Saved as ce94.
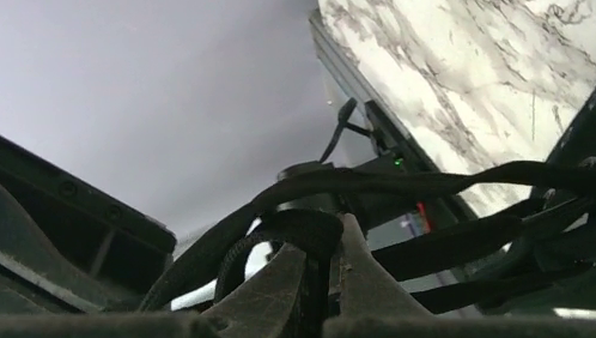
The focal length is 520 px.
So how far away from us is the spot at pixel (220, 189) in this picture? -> 840 millimeters.
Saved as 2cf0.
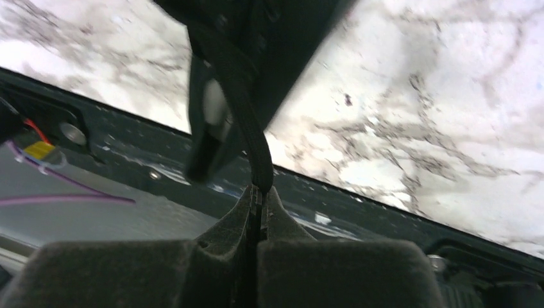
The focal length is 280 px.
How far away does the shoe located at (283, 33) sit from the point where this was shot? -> 147 millimeters.
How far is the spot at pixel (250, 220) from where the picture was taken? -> 94 millimeters.
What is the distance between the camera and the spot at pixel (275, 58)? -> 159 millimeters.
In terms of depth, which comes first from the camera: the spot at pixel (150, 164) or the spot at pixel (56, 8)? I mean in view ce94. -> The spot at pixel (56, 8).
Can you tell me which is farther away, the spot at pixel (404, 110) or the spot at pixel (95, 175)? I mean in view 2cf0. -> The spot at pixel (95, 175).
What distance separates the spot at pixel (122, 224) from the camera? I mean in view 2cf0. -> 471 millimeters.
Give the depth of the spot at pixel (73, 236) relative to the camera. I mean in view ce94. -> 198 millimeters.
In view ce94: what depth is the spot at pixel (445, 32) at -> 321 millimeters.
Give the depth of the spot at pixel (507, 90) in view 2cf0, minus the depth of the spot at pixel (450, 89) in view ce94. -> -170 millimeters.
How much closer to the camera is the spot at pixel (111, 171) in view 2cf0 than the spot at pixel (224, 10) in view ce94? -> 288 millimeters.
